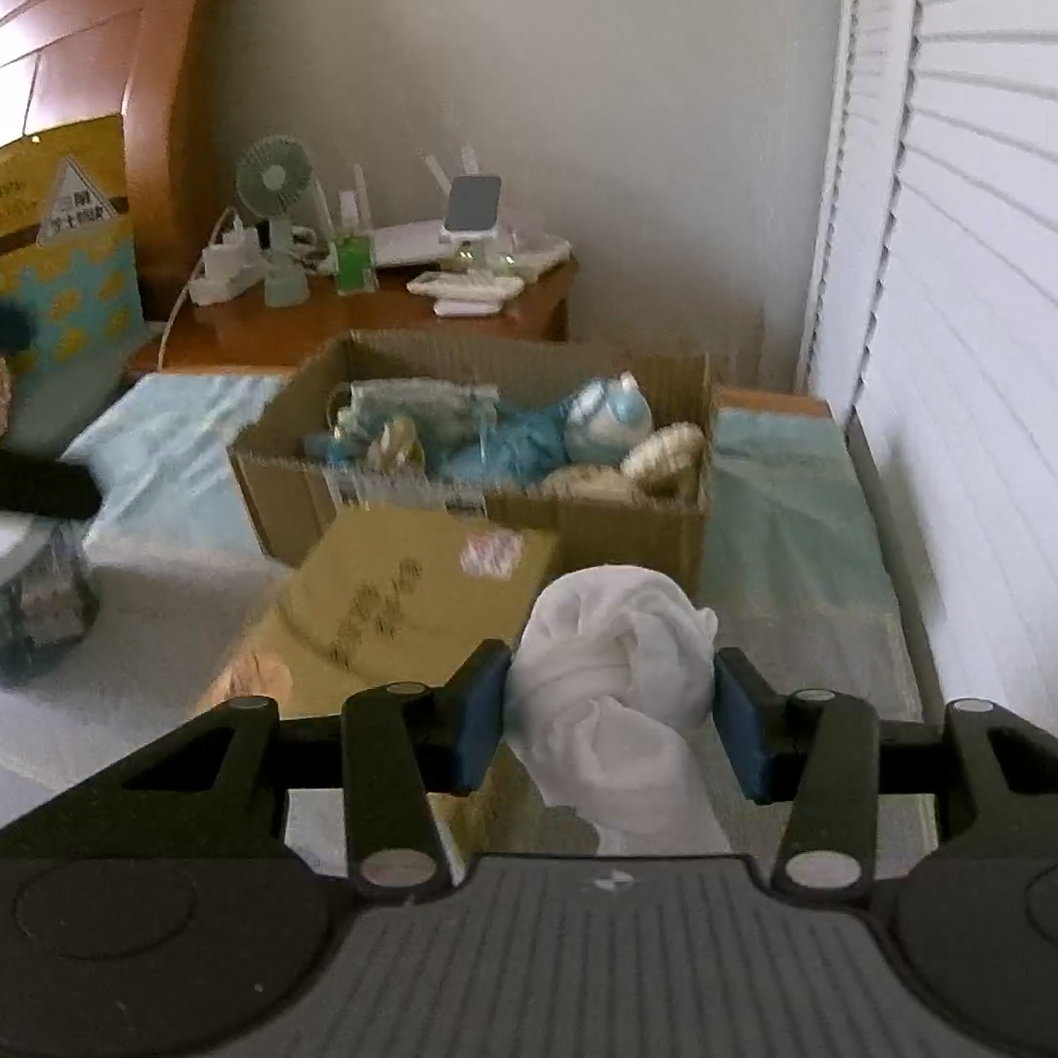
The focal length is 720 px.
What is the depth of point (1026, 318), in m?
0.24
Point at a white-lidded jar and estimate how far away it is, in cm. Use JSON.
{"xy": [7, 587], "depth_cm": 24.4}
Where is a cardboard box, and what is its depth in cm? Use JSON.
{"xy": [297, 496], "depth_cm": 30.8}
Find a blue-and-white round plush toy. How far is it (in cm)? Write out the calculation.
Position in the image: (608, 413)
Endpoints: (564, 432), (650, 412)
Span in the image = sqrt((650 - 564)**2 + (432 - 412)**2) = 88 px
Physical span ~ 4.6 cm
Depth = focal length * physical span / span in the image = 720 * 4.6 / 88 = 37.6 cm
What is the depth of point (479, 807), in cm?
20.3
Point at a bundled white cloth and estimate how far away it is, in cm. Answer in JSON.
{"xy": [614, 661], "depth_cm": 12.4}
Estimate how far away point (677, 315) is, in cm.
102.0
